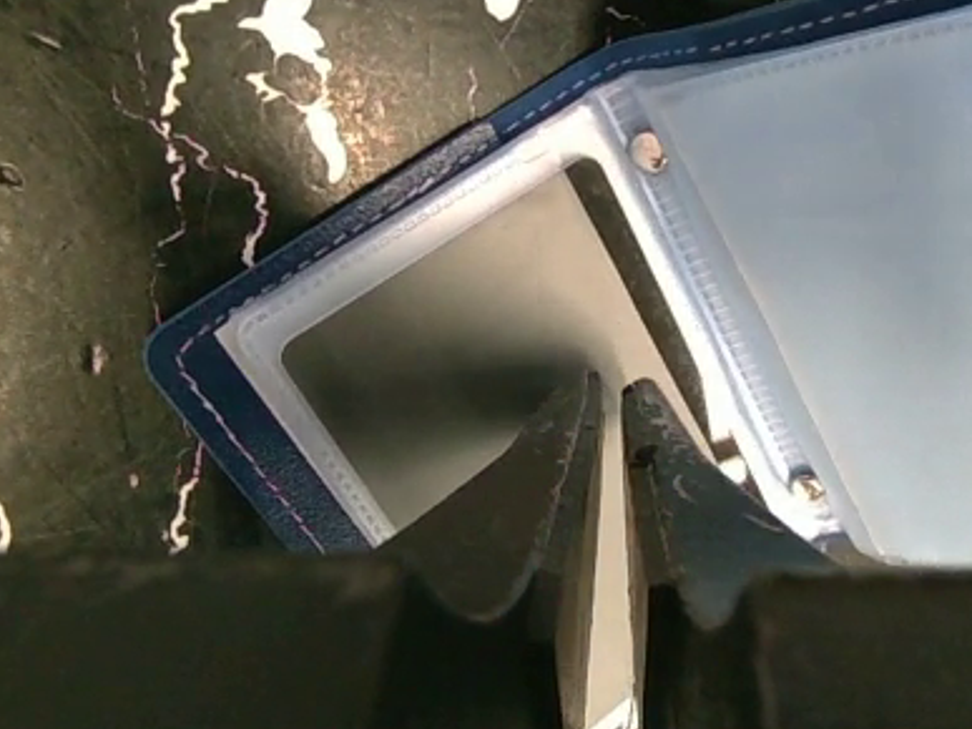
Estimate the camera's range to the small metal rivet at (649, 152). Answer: 15.3 cm
